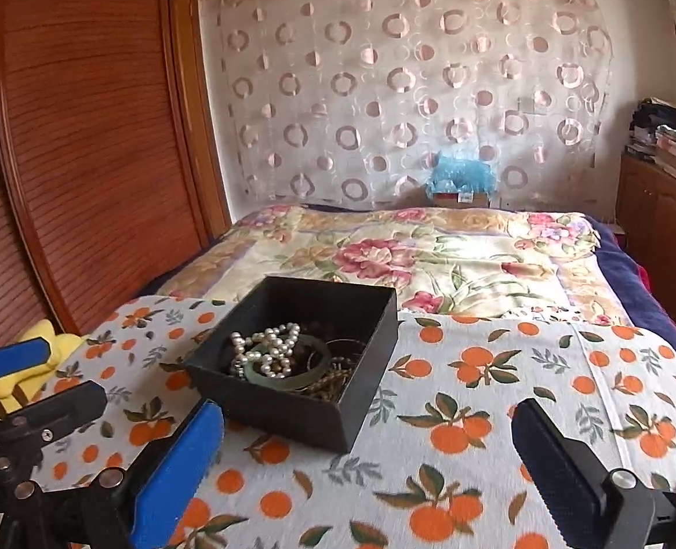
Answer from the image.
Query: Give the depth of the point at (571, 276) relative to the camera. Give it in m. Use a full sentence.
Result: From the viewpoint of this photo, the point at (571, 276) is 0.87 m away.
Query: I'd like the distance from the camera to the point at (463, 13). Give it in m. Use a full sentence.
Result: Measured from the camera, the point at (463, 13) is 1.43 m away.
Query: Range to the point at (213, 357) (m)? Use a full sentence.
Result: The camera sees the point at (213, 357) at a depth of 0.27 m.
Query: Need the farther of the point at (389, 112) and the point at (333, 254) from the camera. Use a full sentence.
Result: Between the point at (389, 112) and the point at (333, 254), the more distant from the lens is the point at (389, 112).
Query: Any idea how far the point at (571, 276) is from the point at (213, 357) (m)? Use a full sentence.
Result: Measured in 3D, the distance from the point at (571, 276) to the point at (213, 357) is 0.97 m.
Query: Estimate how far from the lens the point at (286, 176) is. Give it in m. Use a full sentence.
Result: Measured from the camera, the point at (286, 176) is 2.18 m away.
